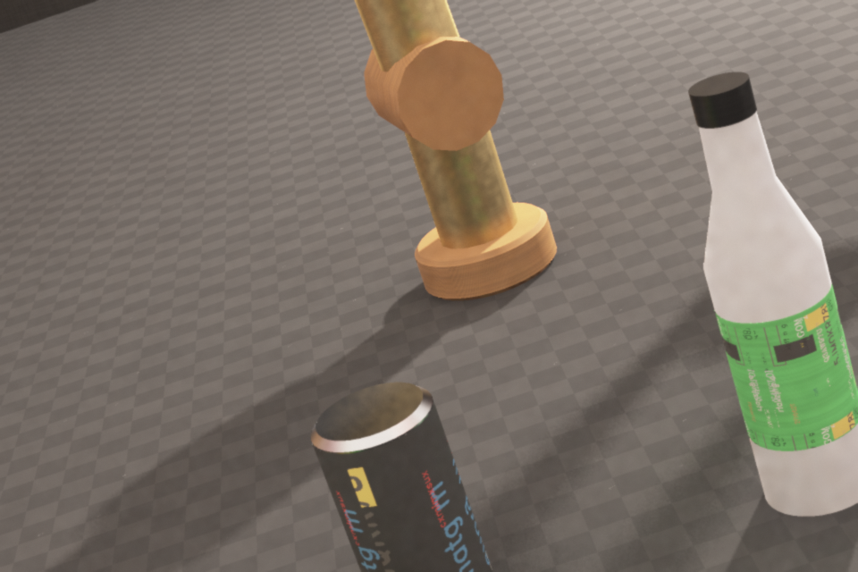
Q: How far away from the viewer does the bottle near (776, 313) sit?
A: Around 84cm.
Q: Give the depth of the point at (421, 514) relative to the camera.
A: Around 86cm.
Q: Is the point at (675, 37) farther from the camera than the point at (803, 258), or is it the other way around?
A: The point at (675, 37).
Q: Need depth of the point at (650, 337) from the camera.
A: Around 113cm.
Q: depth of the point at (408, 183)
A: Around 159cm.
